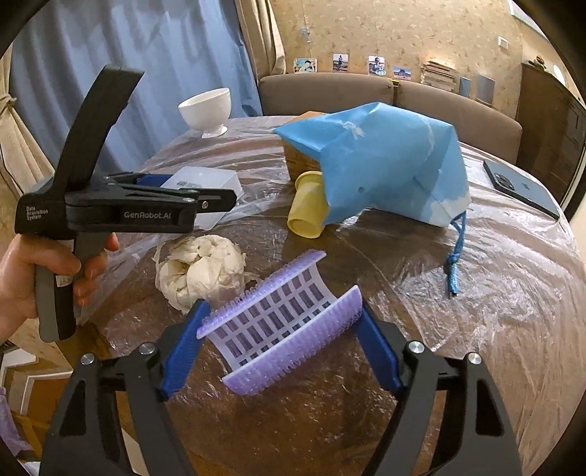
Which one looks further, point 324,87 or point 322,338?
point 324,87

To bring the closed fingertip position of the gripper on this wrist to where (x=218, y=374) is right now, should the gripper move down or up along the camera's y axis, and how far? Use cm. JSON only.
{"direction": "down", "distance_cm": 3.6}

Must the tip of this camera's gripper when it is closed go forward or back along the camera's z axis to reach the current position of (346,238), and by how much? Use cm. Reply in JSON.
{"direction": "forward", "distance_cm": 2.9}

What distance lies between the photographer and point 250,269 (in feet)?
0.50

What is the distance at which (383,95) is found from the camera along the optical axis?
3.556 feet

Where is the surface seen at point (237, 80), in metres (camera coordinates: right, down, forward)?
(-0.306, -1.133, 1.197)

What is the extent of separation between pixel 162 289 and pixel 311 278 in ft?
0.30

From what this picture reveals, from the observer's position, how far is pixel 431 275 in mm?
127

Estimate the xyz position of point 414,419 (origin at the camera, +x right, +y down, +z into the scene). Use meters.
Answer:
(0.036, 0.047, 0.040)

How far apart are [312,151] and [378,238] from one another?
82 mm

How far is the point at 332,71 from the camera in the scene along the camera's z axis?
4.133ft

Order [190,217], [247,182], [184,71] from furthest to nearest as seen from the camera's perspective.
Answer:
[184,71], [247,182], [190,217]

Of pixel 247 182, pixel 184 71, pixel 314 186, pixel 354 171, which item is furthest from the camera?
pixel 184 71

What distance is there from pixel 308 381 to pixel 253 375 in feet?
0.12

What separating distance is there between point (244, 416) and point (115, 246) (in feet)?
0.49

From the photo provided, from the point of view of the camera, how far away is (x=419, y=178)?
0.14m

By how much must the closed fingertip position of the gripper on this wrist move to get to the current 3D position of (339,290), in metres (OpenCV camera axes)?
(0.034, -0.010, 0.004)

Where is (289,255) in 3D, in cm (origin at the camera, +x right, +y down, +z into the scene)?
(0.5, 0.6, 15.6)

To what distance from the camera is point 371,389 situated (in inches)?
3.67

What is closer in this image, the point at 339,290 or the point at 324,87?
the point at 339,290

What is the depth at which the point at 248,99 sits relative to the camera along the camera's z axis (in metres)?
1.37

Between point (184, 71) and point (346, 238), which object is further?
point (184, 71)

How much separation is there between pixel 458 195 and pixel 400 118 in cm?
7.7

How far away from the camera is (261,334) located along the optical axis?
0.10m

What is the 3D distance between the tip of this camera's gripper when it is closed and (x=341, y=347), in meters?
0.04

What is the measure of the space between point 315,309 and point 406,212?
4.22 inches

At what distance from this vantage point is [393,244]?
14.7cm
